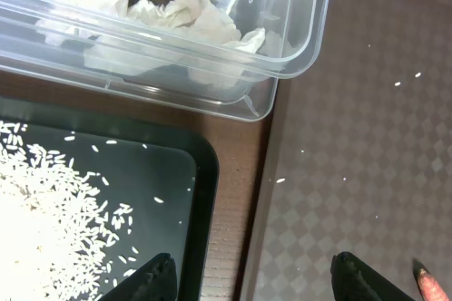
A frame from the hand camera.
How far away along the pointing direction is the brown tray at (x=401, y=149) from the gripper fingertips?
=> 7.1 inches
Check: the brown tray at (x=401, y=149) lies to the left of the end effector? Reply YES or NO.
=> NO
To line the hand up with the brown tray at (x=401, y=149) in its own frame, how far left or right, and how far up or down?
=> right by 5.5 inches, then down by 1.4 inches
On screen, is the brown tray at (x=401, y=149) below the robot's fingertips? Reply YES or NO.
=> NO
